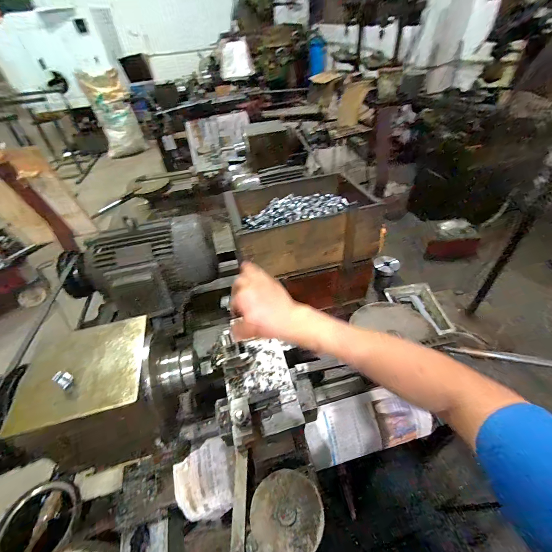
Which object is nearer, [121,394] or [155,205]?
[121,394]

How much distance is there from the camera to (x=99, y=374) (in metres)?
0.418

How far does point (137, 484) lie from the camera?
561 millimetres

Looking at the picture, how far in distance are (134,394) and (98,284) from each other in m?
0.429

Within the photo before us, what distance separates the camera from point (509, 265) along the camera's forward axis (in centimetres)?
144.2

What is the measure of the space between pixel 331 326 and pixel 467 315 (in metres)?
1.842

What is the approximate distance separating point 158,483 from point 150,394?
0.285 metres

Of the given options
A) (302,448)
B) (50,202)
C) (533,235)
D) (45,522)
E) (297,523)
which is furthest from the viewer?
(533,235)

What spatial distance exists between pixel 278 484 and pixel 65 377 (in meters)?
0.338

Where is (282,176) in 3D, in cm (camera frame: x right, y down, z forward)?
(2.6, -39.1, 110.6)

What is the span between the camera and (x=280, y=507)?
387 mm

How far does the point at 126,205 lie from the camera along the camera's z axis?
128.6 centimetres

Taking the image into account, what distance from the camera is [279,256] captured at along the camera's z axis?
2.203ft

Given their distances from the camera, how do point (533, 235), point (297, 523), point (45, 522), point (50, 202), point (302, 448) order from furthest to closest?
point (533, 235) > point (50, 202) > point (45, 522) > point (302, 448) > point (297, 523)

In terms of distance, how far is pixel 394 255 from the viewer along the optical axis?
2295mm

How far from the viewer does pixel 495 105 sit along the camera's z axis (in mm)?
1635

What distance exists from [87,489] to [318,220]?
719mm

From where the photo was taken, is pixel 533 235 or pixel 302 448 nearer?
pixel 302 448

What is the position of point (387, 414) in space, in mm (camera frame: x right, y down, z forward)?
(236, 294, 595)

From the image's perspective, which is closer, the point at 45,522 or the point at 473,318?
the point at 45,522

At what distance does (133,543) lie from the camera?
517 millimetres

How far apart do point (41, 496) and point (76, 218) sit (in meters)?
0.680

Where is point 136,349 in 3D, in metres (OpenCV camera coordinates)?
(-0.221, 0.117, 0.443)
